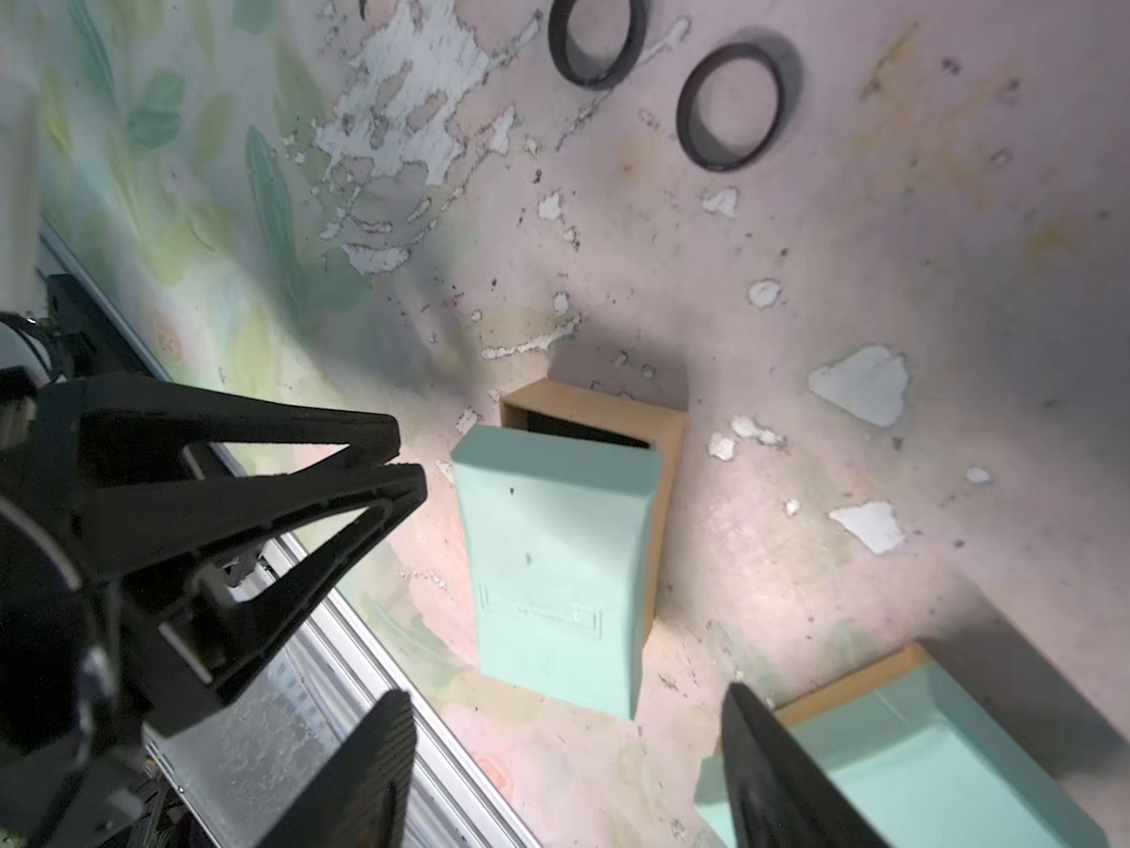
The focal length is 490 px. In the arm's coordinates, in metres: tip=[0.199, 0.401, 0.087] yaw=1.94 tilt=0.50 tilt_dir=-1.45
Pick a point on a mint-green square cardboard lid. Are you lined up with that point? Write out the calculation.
Mint-green square cardboard lid: pixel (554, 497)
Where the gripper would land: (620, 599)
Gap right in the picture ≈ -0.016 m
Gap up in the picture ≈ 0.025 m
Picture right, in the arm's axes = (cos(yaw), sin(yaw)) = (cos(1.94), sin(1.94)) = (-0.361, 0.933)
Picture up, in the arm's axes = (-sin(yaw), cos(yaw)) = (-0.933, -0.361)
Move = gap right · picture right + gap up · picture up = -0.016 · (-0.361, 0.933) + 0.025 · (-0.933, -0.361) = (-0.018, -0.024) m
Target = tip + move = (0.199, 0.401) + (-0.018, -0.024) = (0.181, 0.377) m
Length of the move = √((-0.018)² + (-0.024)²) = 0.030 m
Lined up (within 0.02 m)? 0.030 ≥ 0.02, so no
